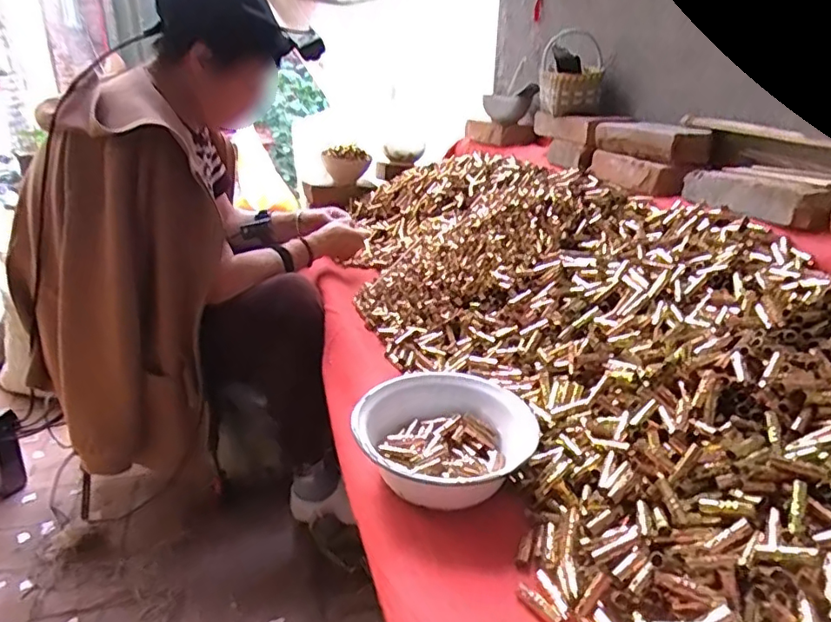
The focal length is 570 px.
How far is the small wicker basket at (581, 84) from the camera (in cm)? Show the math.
Edge pixels: (572, 27), (572, 115)
Actual size: about 18.8 cm
Size in the image = 115 - 27 = 88 px
Distance from the camera = focal length * actual size / size in the image = 570 * 18.8 / 88 = 121.8 cm
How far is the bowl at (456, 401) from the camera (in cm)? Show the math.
Edge pixels: (351, 431), (540, 431)
Actual size: about 19.9 cm
Size in the image = 540 - 351 = 189 px
Distance from the camera = focal length * actual size / size in the image = 570 * 19.9 / 189 = 60.0 cm
